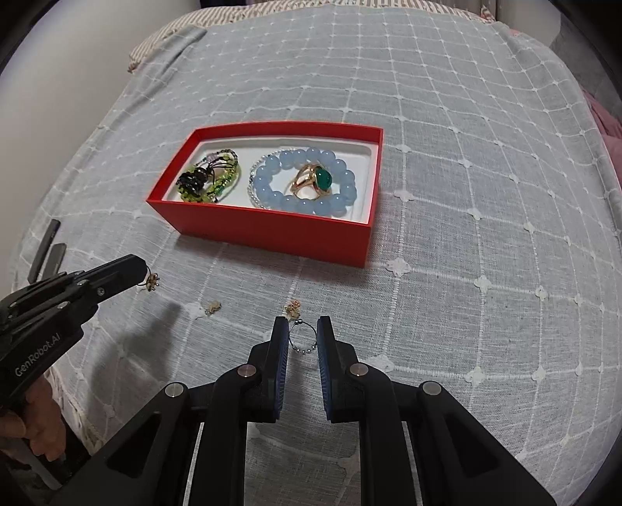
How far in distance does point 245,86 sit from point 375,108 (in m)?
0.264

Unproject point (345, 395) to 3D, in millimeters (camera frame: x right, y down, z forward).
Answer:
(14, 44, 70)

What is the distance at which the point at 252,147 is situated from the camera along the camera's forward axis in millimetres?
189

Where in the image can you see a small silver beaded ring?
(302, 337)

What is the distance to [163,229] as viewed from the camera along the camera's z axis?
8.62 inches

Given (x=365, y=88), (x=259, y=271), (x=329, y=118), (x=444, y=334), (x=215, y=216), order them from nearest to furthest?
(x=444, y=334) → (x=215, y=216) → (x=259, y=271) → (x=329, y=118) → (x=365, y=88)

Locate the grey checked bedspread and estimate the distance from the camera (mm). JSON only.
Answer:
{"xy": [467, 273], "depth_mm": 152}

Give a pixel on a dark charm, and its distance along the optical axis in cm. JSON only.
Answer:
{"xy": [208, 180], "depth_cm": 18.3}

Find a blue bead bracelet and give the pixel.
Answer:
(280,166)

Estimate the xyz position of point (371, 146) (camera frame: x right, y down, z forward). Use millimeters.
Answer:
(52, -89, 164)

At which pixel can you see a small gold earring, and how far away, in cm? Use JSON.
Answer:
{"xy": [152, 281], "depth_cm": 14.0}

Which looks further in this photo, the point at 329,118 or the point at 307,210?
the point at 329,118

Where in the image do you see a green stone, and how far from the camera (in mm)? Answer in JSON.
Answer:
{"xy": [314, 181], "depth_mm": 147}

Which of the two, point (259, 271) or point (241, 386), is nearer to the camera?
point (241, 386)

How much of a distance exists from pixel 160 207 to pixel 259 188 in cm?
8.8

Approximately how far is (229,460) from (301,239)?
0.132 meters

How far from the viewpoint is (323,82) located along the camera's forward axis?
31.5cm

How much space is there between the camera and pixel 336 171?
0.161 metres

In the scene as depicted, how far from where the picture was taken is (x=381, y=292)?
0.521 feet

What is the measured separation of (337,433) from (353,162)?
7.43 inches

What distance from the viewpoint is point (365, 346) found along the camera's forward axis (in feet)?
0.475

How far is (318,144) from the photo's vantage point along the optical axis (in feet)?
0.581

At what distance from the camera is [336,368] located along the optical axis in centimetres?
8.1
